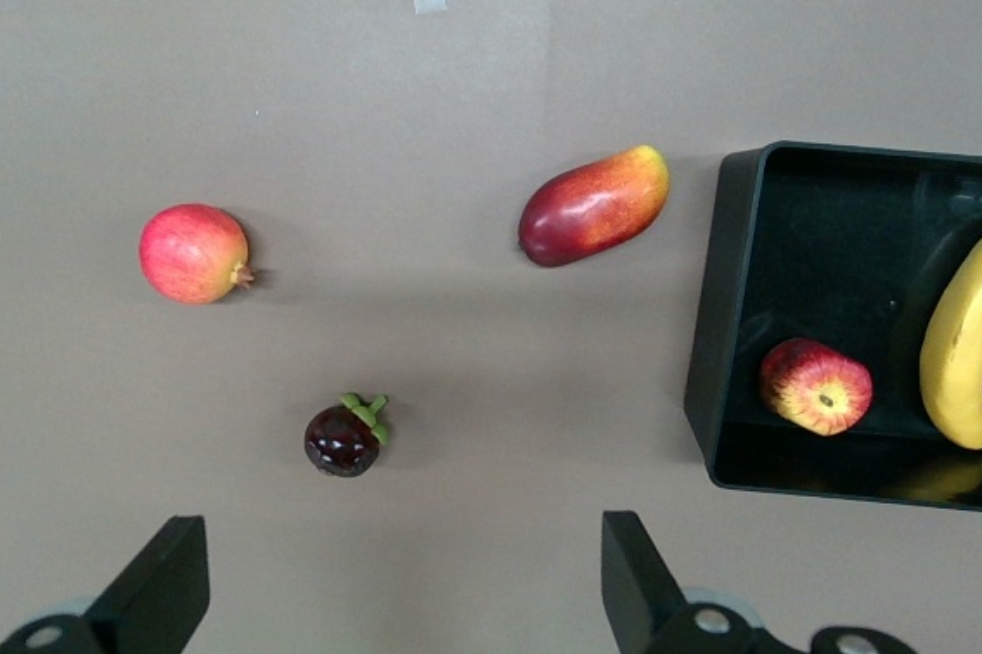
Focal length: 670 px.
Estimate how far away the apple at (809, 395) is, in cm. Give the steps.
Real span ≈ 6.1 cm
Endpoints: (795, 424), (832, 350)
Span in the image = √((832 - 795)² + (424 - 350)²) = 83 px
Depth = focal length · real span / span in the image = 670 · 6.1 / 83 = 49.2 cm
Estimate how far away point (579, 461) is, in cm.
57.6
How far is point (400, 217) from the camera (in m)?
0.538
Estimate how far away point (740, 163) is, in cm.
46.5
